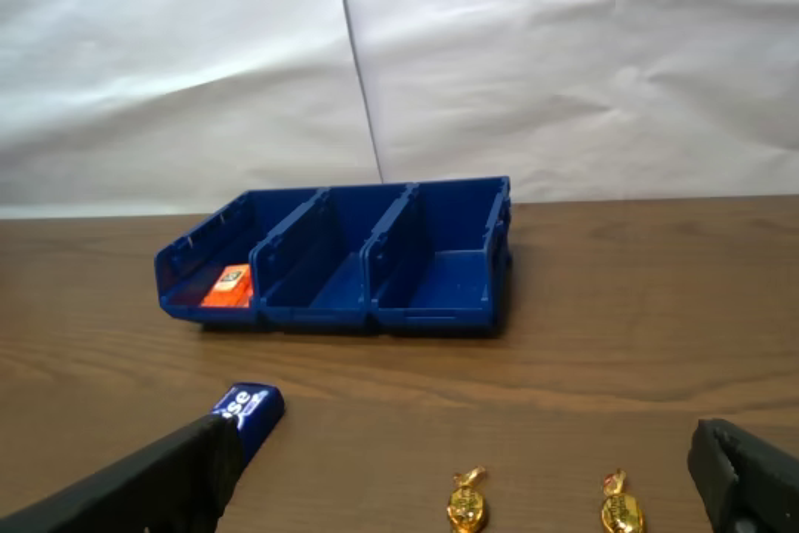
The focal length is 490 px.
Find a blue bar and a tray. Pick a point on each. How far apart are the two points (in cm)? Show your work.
Blue bar: at (249, 407), depth: about 32.4 cm
Tray: at (437, 320), depth: about 37.7 cm
Difference in the image plane: about 13.4 cm
Depth difference = 37.7 - 32.4 = 5.3 cm
Distance = sqrt(difference in the image plane^2 + depth difference^2) = sqrt(13.4^2 + 5.3^2) = 14.4 cm
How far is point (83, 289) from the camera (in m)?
0.56
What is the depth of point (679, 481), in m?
0.27
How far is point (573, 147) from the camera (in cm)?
56.3
